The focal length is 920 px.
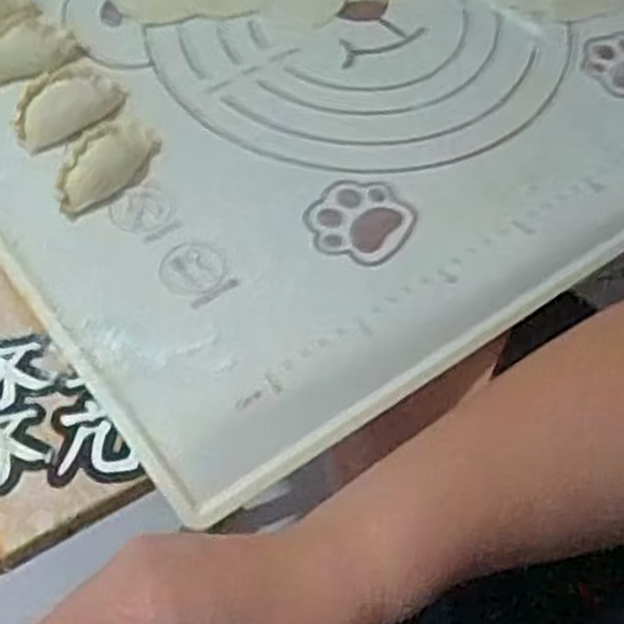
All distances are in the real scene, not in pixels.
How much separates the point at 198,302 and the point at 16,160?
0.420ft

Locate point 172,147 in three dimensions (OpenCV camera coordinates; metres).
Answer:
(-0.069, -0.080, 0.454)

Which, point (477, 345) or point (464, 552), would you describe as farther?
point (477, 345)

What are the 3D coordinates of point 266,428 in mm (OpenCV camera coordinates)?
(-19, 48, 374)

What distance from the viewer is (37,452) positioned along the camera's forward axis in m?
0.36

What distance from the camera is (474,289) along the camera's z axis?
1.364ft

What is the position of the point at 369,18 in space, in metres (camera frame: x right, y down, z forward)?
(0.032, -0.162, 0.519)

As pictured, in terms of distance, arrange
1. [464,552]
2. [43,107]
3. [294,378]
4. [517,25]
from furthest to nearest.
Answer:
[517,25] → [43,107] → [294,378] → [464,552]

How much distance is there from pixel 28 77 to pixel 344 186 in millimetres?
176

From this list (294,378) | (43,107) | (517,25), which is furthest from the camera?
(517,25)

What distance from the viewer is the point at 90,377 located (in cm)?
38.2

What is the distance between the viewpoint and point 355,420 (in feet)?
1.26

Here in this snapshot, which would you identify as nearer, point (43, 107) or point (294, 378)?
point (294, 378)

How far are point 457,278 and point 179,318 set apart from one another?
4.98 inches

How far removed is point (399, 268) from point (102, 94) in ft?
0.58

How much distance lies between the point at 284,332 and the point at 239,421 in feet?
0.15

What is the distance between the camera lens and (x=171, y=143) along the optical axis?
456mm

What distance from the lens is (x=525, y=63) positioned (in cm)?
50.2

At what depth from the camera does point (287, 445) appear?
374 millimetres

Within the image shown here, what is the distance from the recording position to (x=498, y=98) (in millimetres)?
486

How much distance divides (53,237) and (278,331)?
0.12 m

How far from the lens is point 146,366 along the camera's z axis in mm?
388

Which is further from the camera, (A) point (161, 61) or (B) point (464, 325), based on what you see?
(A) point (161, 61)
